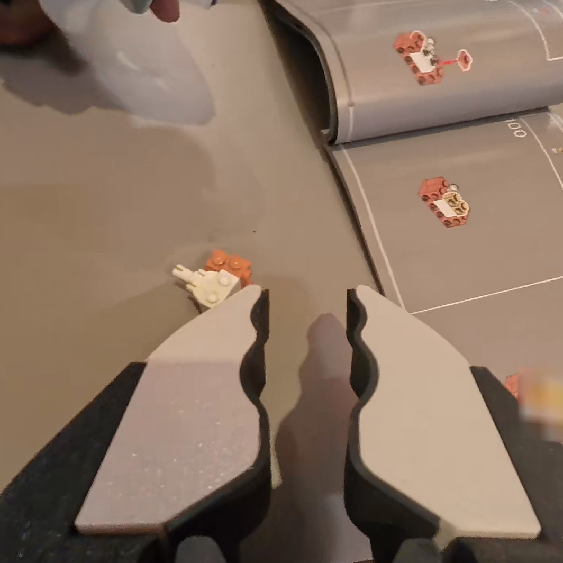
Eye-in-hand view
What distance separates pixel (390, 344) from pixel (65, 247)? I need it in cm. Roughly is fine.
approx 15 cm
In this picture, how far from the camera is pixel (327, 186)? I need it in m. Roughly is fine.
The depth is 0.21 m.
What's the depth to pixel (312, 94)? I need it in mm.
Its depth is about 234 mm.
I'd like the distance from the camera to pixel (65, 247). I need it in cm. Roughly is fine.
Approximately 19 cm.
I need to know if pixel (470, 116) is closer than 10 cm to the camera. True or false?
False
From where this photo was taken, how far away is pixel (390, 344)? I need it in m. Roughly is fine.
I'd say 0.10 m.
